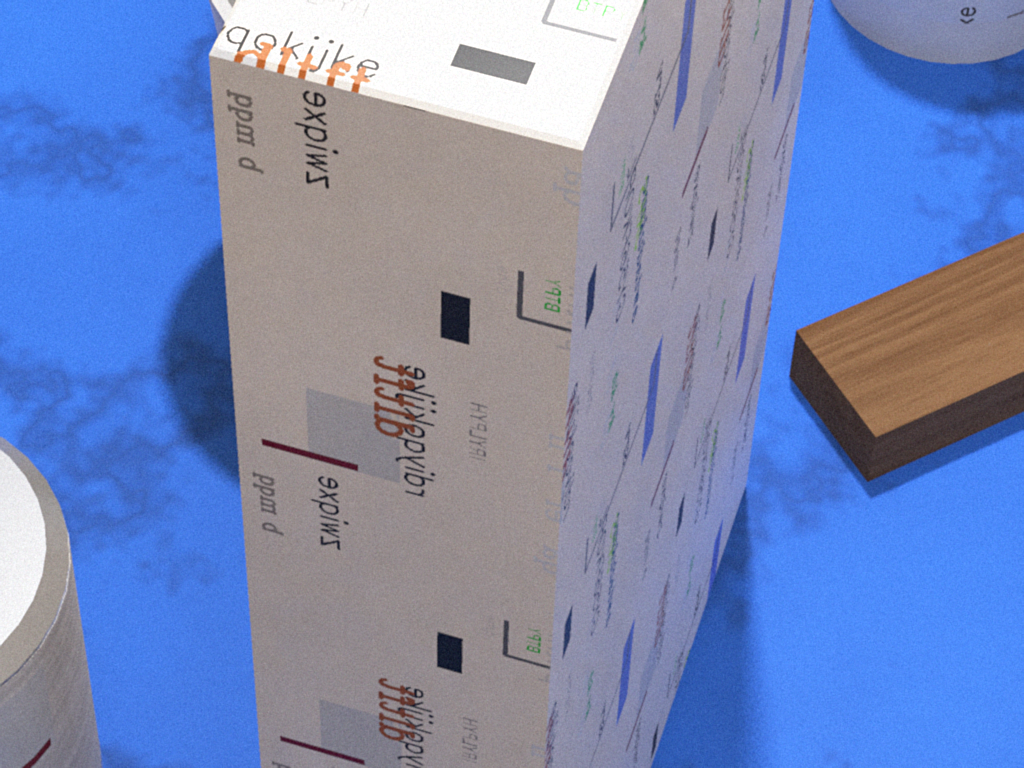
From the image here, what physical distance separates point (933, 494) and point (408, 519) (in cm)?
29.1

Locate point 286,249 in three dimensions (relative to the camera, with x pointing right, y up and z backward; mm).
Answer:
(-31, 18, -452)

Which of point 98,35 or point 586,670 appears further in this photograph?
point 98,35

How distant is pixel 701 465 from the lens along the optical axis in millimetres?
656

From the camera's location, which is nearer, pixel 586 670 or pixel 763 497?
pixel 586 670

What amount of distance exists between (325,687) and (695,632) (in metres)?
0.208

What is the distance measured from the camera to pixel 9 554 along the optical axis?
2.019 feet

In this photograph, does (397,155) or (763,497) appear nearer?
(397,155)

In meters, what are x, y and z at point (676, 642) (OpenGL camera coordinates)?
(0.035, -0.055, -0.700)

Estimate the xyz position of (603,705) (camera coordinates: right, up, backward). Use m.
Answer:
(0.017, -0.058, -0.599)

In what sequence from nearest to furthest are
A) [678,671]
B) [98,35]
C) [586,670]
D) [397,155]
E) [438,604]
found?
[397,155] → [438,604] → [586,670] → [678,671] → [98,35]

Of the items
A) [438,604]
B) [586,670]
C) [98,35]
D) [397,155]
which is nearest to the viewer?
[397,155]

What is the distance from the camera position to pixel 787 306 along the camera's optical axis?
2.609 ft

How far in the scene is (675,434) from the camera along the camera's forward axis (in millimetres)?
598

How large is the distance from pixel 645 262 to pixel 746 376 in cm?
20.0

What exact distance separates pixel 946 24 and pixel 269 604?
0.362m

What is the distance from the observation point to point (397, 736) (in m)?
0.546

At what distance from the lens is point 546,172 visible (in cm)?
42.2

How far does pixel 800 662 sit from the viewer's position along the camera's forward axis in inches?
28.94

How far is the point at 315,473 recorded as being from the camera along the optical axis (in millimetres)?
493

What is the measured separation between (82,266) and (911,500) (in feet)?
0.675

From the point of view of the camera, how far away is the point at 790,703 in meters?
0.729

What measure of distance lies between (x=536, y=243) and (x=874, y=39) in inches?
16.85
